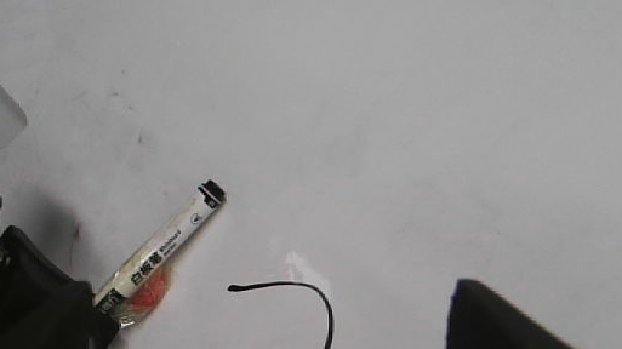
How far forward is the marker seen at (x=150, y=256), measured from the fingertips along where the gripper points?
Approx. 7.5 in
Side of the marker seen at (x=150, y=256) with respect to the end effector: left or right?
Left
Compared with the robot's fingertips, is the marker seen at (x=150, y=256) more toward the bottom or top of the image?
Top
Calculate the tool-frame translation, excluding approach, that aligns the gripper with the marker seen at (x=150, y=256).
2.7 in left / 3.7 in down
